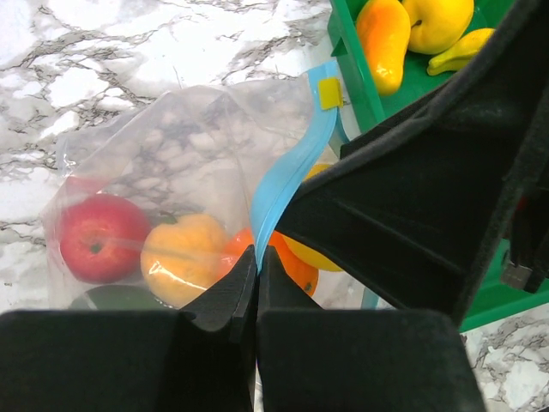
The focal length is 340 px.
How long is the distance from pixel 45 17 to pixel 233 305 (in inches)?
16.80

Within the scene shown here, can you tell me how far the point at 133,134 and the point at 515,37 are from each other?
1.115 feet

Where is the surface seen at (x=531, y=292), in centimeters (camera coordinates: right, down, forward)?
(8.0, 2.6, 10.5)

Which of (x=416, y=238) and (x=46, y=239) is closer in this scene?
(x=416, y=238)

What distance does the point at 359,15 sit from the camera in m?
0.371

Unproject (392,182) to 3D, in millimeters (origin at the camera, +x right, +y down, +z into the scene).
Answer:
(35, -8, 101)

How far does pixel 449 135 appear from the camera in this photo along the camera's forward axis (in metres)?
0.084

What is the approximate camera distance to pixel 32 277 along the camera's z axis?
11.94 inches

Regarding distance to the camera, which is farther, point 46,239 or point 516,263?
point 46,239

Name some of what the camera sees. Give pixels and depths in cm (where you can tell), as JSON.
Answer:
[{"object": "orange-yellow fruit", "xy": [184, 253], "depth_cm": 25.4}, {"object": "light blue zipper strip", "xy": [292, 172], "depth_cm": 13.8}, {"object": "clear zip-top bag", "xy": [171, 137]}, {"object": "red fruit", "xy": [90, 236], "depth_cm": 25.6}]

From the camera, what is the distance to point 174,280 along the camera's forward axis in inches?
9.79

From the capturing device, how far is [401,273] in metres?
0.111

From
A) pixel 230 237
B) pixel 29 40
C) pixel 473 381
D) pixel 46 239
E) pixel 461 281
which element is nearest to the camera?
pixel 473 381

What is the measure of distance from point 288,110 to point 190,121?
0.107m

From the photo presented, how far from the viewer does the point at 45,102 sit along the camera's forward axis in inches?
13.23

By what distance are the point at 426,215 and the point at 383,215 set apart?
0.046 feet

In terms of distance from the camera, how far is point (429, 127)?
8.4cm

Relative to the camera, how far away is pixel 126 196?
322mm
